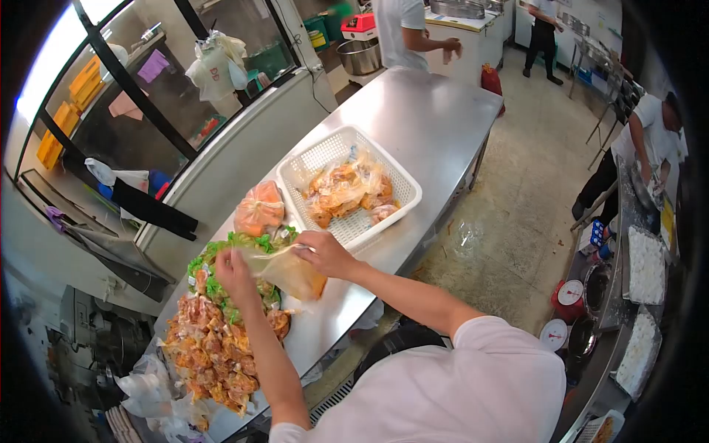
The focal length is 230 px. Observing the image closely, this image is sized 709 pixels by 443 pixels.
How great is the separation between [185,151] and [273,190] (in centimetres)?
82.2

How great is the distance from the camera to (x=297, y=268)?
45.1 cm

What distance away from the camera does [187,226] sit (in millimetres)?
1246

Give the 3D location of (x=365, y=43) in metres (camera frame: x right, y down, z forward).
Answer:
(0.217, -1.980, 2.075)

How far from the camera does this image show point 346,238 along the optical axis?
2.356ft

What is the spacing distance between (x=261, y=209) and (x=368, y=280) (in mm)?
541

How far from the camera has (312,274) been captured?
1.590 ft

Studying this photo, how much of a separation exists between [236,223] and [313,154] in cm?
39.6

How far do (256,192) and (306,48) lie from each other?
3.643ft

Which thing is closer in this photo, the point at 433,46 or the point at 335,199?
the point at 335,199

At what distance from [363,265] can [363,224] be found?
1.066 ft

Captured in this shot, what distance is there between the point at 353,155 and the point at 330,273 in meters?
0.58

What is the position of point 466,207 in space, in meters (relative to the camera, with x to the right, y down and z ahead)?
(0.909, -0.058, 1.548)

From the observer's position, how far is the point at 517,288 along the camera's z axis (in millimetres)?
1178

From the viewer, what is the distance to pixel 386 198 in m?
0.73

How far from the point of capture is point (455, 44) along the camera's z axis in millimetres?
966

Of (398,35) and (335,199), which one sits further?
(398,35)

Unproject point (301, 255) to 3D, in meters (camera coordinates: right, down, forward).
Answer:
(-0.085, 0.076, 0.420)

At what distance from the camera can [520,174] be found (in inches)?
58.09

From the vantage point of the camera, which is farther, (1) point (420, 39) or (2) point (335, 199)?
(1) point (420, 39)

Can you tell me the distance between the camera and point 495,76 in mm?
1476
